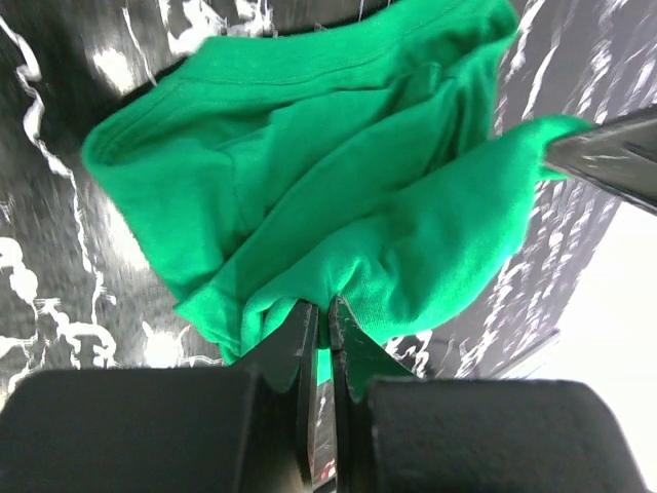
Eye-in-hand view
Input: what is distance of the cloth at (x=339, y=196) to the camera
Output: Around 20.4 cm.
Input: what is distance of point (x=410, y=139) to the camera
Output: Around 21.4 cm.
Input: what is distance of point (x=148, y=330) to the camera
Output: Around 20.8 cm.
Input: what is distance of point (x=210, y=71) to the camera
Output: Around 15.8 cm.
Input: what is distance of point (x=22, y=266) to the camera
Output: Around 15.8 cm.
